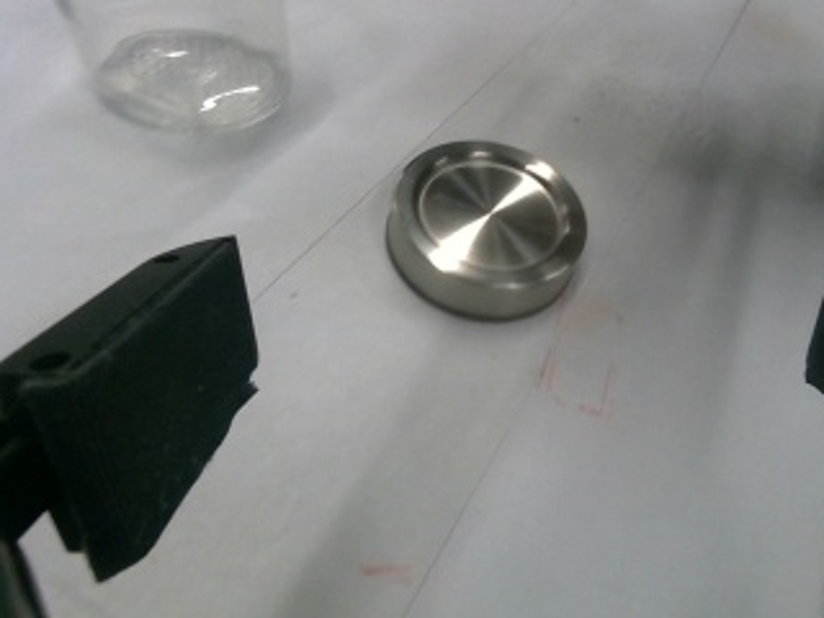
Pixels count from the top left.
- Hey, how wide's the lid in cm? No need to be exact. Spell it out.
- seven centimetres
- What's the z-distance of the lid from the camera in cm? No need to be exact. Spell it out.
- twenty centimetres
